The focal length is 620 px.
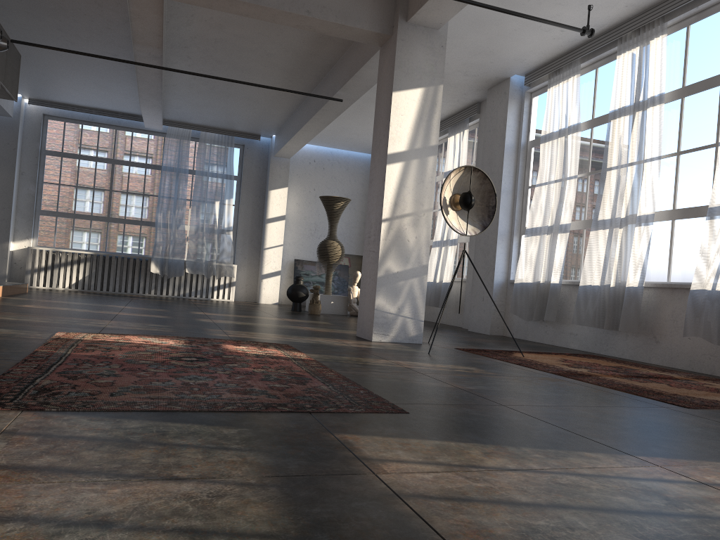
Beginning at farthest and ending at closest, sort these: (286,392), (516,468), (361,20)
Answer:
(361,20)
(286,392)
(516,468)

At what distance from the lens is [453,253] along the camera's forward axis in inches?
443

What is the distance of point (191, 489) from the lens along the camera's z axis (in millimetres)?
1632

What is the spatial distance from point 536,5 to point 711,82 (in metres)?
2.13

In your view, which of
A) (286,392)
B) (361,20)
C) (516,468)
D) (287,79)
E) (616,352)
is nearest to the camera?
(516,468)

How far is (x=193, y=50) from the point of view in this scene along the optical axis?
375 inches

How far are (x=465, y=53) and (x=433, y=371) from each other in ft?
19.0

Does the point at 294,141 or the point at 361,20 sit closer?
the point at 361,20

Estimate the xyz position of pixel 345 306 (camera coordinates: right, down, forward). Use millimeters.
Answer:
(-804, 444, 12239)

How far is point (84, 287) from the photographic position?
13.5m

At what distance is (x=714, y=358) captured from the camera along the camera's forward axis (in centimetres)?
596

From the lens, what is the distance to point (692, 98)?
21.7ft

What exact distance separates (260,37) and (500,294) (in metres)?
5.14

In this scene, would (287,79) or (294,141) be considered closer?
(287,79)

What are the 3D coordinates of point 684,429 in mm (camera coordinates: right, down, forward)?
(1449, 711, 3026)

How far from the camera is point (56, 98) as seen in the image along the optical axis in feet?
42.3

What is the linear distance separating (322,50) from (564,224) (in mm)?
4304

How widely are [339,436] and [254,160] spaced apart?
13.5 metres

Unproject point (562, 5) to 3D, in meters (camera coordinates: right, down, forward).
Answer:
(2.01, -3.18, 7.12)

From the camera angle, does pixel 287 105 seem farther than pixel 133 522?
Yes

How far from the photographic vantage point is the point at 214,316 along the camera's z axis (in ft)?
28.2

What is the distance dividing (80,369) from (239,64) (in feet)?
25.5

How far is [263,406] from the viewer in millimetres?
2747
